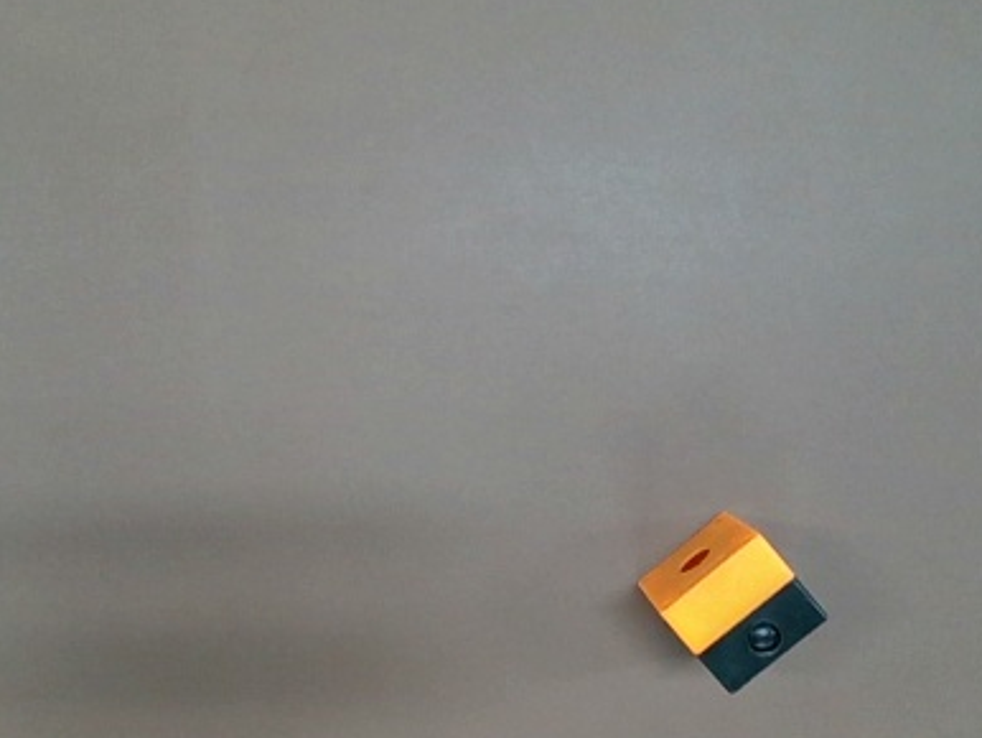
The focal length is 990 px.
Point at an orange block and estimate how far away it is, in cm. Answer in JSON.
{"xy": [711, 586], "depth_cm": 54.9}
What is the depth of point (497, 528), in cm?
62.2
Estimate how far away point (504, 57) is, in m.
0.576
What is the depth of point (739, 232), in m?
0.589
